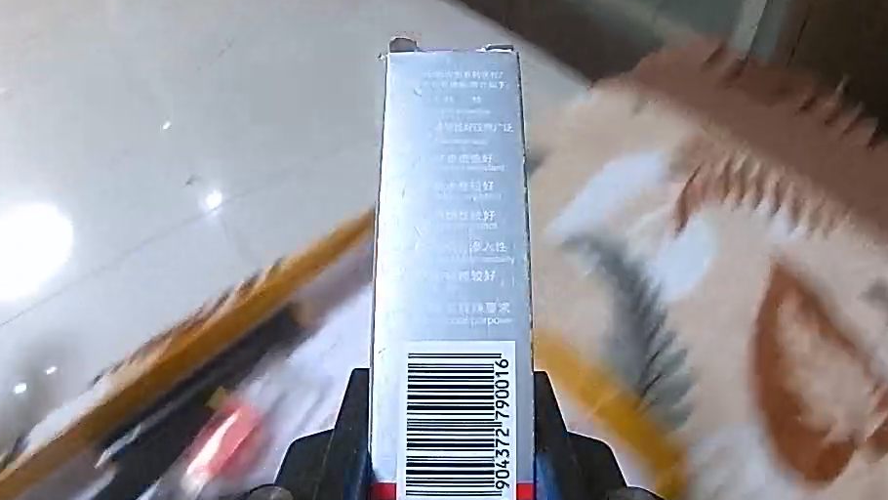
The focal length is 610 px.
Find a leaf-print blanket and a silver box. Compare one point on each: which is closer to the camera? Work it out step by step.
Leaf-print blanket: at (819, 387), depth ≈ 29.9 cm
Silver box: at (450, 308), depth ≈ 10.7 cm
Depths: 10.7 < 29.9
Closer: silver box
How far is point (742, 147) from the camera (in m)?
0.455
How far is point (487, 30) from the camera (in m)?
1.413
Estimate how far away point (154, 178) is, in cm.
107.5
